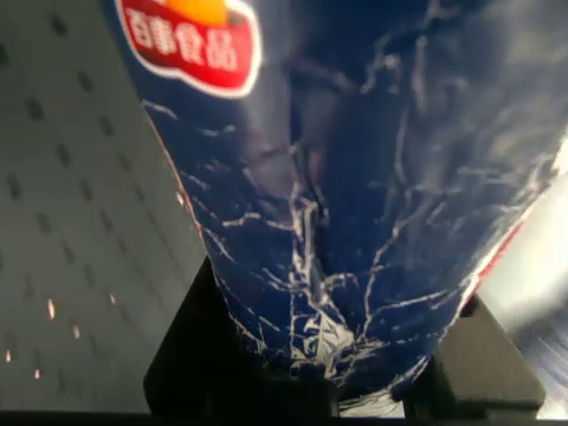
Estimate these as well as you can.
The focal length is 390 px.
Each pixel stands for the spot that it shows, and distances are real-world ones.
The estimated distance from the point at (x=118, y=185) to the point at (x=18, y=314) is 75 mm.
Along the camera's viewing axis, the point at (x=18, y=314) is 183 mm out.
Seen from the camera, the point at (x=92, y=89) lies at a depth of 170 mm.
The distance between the lens and the point at (x=181, y=230) is 268 mm.
The depth of the point at (x=118, y=185) is 204 mm.
From the point at (x=336, y=349) to the point at (x=181, y=230) it is 218 mm.
The z-distance from the camera to the point at (x=73, y=373) is 233 mm.
The point at (x=65, y=60) lies at roughly 155 mm from the camera.
